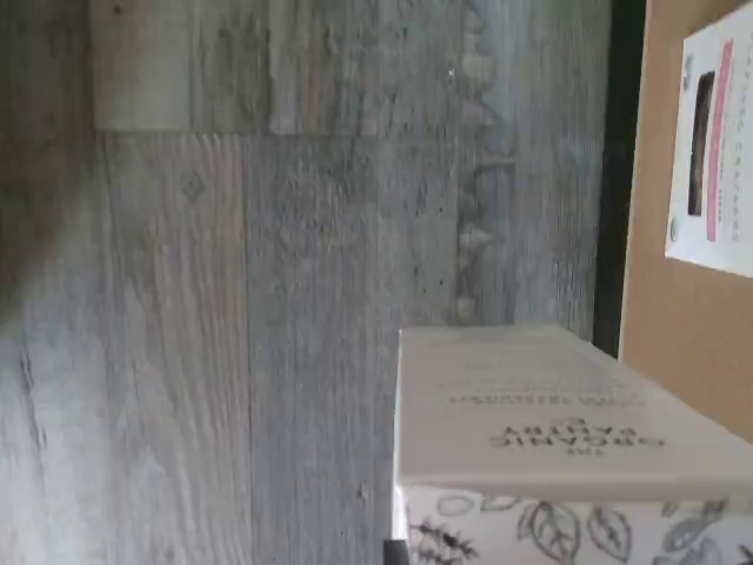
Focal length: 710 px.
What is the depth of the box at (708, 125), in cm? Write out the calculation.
Physical span ≈ 12.1 cm
Endpoints: (708, 26), (708, 266)
Apparent span = 266 − 26 = 240 px
Distance = focal length × physical span ÷ apparent span = 710 × 12.1 ÷ 240 = 35.8 cm
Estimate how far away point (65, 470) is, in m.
0.509
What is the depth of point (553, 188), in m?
0.477
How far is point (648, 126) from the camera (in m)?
0.402
